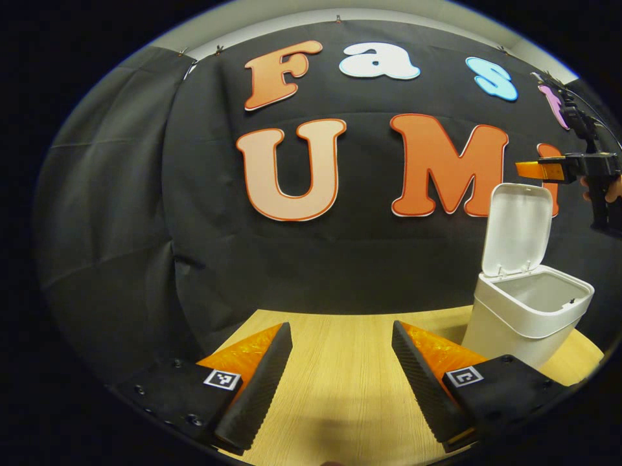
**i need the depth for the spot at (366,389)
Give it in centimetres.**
About 34.0 cm.

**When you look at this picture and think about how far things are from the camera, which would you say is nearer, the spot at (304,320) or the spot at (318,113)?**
It's the spot at (318,113).

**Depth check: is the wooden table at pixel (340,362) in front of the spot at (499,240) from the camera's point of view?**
Nope

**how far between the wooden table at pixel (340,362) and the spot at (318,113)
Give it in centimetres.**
Roughly 74.7 cm in a straight line.

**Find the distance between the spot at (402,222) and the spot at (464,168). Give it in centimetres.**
Roughly 24.8 cm.

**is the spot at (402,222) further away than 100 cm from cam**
Nope

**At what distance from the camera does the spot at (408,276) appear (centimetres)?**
That's 54.0 cm.

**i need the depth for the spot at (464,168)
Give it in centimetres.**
Looks like 41.1 cm.

